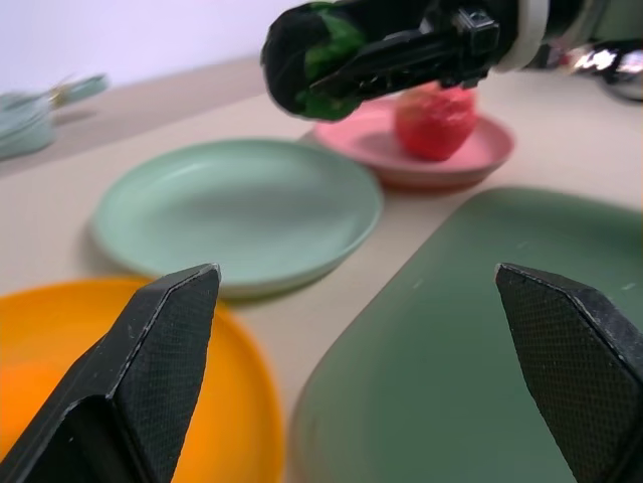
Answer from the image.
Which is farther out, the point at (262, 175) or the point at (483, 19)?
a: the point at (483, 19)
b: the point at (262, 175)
b
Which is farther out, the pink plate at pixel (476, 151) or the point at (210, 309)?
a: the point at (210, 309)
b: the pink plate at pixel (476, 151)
b
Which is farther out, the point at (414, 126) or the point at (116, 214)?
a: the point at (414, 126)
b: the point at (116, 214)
a
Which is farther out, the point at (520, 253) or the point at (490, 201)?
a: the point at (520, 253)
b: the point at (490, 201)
b
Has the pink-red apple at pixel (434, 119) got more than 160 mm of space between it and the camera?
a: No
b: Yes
b
